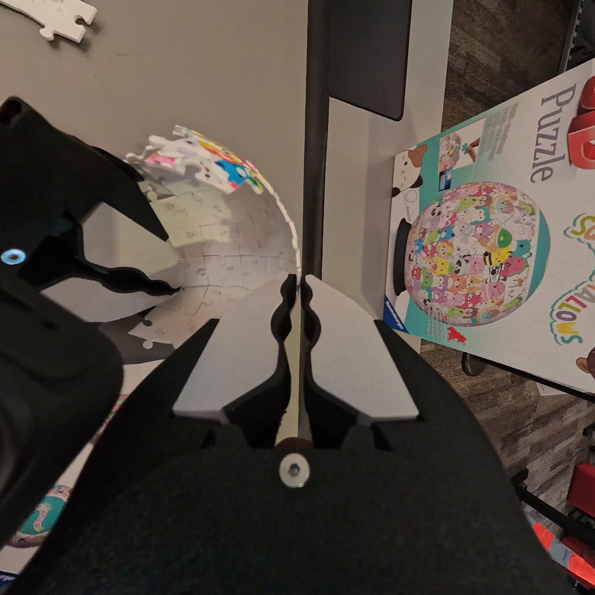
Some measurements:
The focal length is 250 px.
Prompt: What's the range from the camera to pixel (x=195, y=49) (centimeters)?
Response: 18.1 centimetres

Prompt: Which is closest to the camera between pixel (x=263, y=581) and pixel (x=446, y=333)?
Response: pixel (x=263, y=581)

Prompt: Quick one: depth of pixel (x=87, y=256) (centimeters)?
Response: 10.8 centimetres

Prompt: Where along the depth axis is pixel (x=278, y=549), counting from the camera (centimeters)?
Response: 4.0 centimetres

